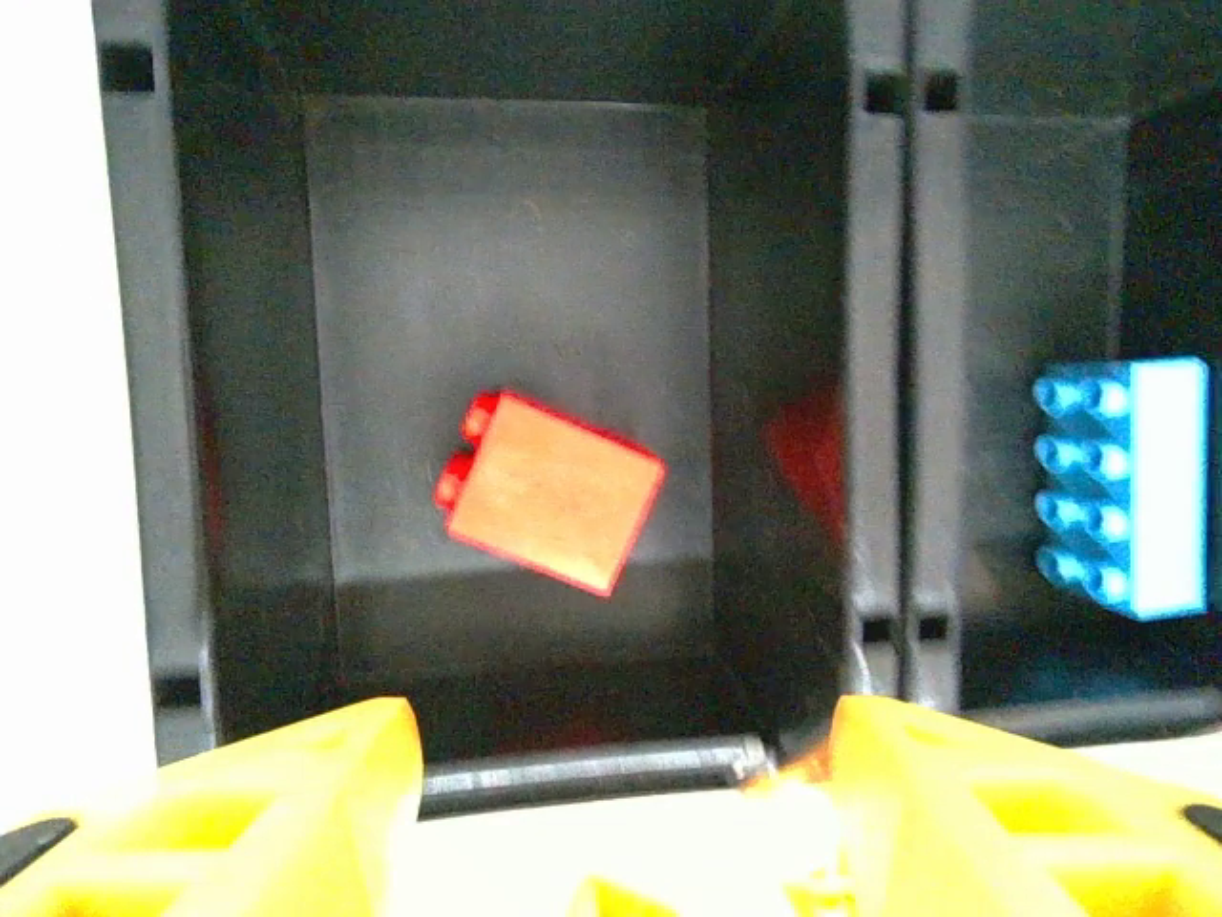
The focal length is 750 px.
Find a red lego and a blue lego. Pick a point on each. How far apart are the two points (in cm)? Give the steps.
Red lego: pixel (550, 490), depth: about 16.2 cm
Blue lego: pixel (1125, 488), depth: about 18.9 cm
Gap in the image plane: about 14.4 cm
Depth gap = 18.9 - 16.2 = 2.7 cm
Distance = sqrt(gap in the image plane^2 + depth gap^2) = sqrt(14.4^2 + 2.7^2) = 14.7 cm
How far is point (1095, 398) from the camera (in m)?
0.192
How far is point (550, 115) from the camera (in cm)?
18.3
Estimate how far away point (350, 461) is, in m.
0.185
